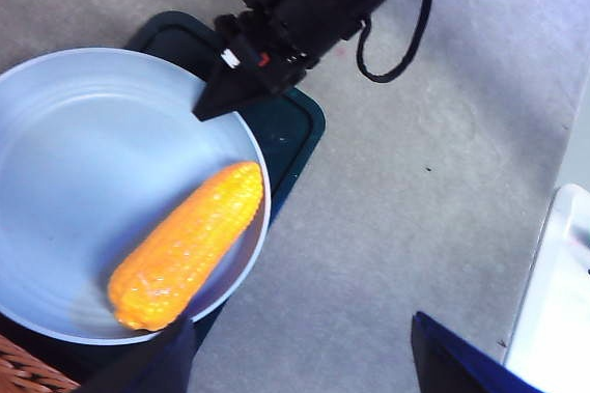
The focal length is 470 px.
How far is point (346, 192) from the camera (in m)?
0.398
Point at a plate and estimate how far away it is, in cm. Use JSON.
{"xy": [58, 161], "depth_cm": 32.5}
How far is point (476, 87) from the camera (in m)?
0.477
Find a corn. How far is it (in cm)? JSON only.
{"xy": [188, 246], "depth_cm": 29.9}
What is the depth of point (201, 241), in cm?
30.2
